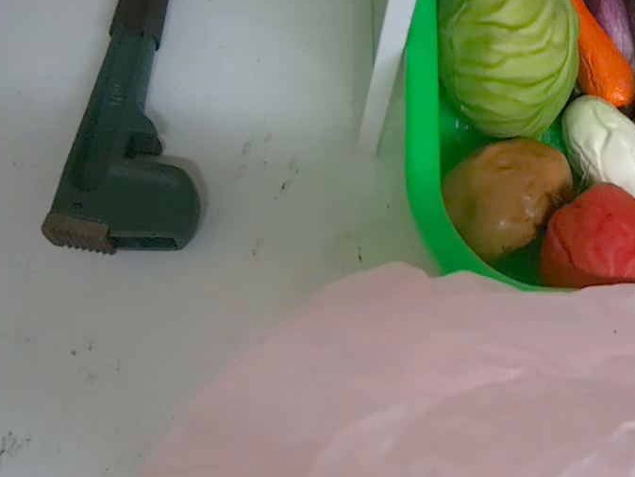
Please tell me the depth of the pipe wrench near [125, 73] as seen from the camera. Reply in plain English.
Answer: Approximately 40.1 cm.
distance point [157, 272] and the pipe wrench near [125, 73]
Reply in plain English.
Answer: About 10.3 cm.
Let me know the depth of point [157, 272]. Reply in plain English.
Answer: About 37.1 cm from the camera.
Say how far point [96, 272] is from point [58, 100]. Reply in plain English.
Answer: approx 9.4 cm
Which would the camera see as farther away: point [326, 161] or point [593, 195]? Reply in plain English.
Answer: Point [326, 161] is more distant.
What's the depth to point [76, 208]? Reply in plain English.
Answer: Around 36.1 cm.
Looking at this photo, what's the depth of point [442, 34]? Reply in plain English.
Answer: Roughly 35.6 cm from the viewpoint.
